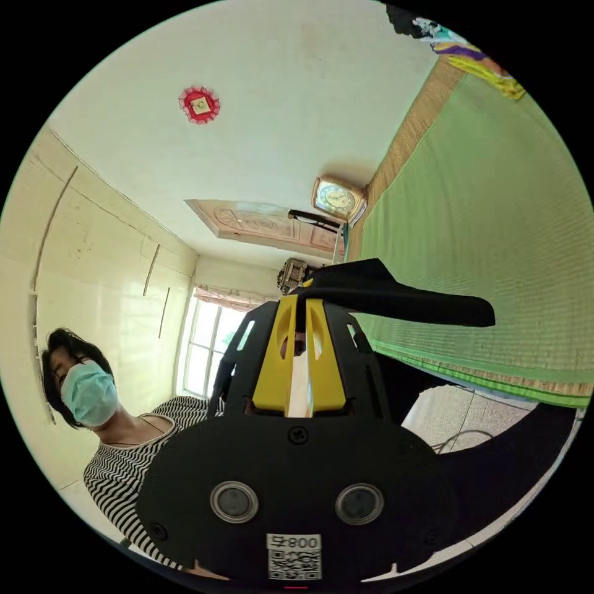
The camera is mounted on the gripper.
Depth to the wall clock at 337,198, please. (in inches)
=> 44.4 in
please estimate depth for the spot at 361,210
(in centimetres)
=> 106.0 cm
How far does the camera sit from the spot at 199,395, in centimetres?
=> 336.9 cm
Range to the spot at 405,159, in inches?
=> 20.3 in
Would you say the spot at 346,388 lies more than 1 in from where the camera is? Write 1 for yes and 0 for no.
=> 1
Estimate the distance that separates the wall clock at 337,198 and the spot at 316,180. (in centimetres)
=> 20.1 cm
